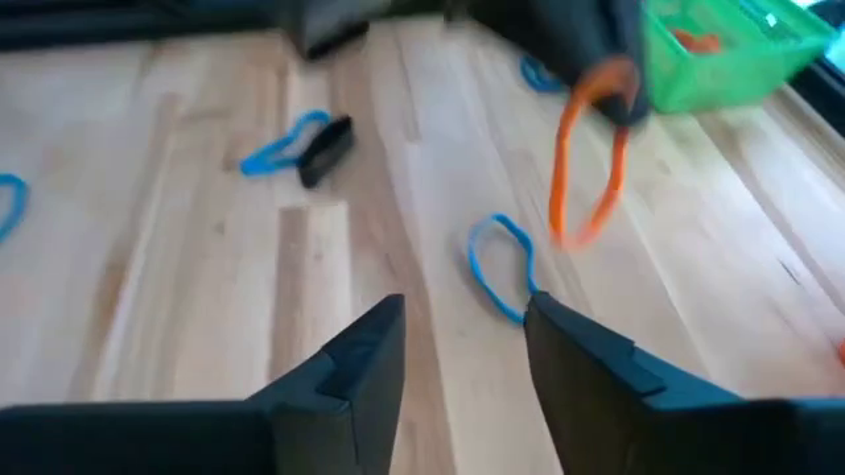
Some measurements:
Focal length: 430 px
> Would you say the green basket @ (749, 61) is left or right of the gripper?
Right
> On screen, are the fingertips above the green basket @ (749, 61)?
No
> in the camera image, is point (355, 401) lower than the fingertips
Yes
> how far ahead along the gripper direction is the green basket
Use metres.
Roughly 0.218m
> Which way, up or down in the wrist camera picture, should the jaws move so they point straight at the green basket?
Up
